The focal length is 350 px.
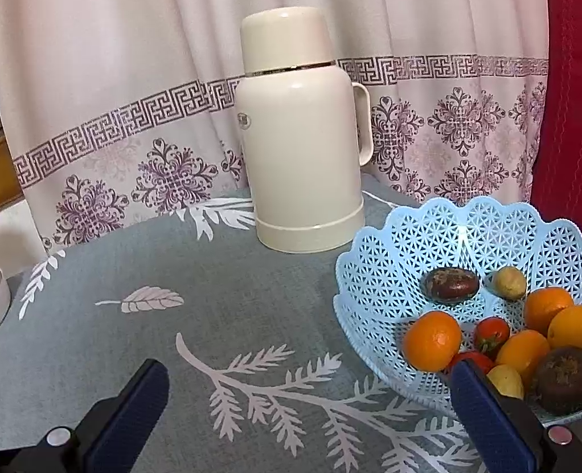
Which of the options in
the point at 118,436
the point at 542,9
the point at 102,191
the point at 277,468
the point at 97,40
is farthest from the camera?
the point at 542,9

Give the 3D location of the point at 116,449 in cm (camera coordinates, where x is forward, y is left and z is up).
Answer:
(6.9, 4.6, -5.3)

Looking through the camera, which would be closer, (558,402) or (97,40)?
(558,402)

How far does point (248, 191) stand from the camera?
523 mm

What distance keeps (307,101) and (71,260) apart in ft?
1.262

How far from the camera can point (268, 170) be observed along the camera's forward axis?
0.337 metres

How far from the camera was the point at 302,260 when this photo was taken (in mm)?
347

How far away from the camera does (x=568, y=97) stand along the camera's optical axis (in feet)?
2.325

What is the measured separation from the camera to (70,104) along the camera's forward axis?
435 mm

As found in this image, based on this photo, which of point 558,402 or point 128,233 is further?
point 128,233

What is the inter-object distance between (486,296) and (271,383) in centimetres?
18.1

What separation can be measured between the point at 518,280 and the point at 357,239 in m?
0.132

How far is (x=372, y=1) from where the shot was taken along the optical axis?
0.472 m

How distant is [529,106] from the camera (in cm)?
75.9

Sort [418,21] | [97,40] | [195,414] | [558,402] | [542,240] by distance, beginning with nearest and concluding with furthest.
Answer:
[558,402] < [195,414] < [542,240] < [97,40] < [418,21]

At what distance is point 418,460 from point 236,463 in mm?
103

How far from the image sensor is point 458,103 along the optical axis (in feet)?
2.078

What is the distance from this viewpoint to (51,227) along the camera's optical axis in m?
0.456

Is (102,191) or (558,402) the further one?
(102,191)

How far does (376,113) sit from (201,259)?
1.252ft

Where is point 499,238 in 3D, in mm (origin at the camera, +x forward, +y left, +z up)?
(267, -181, 1)

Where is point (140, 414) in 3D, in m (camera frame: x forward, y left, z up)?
(0.086, 0.045, -0.051)

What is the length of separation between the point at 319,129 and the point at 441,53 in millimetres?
485
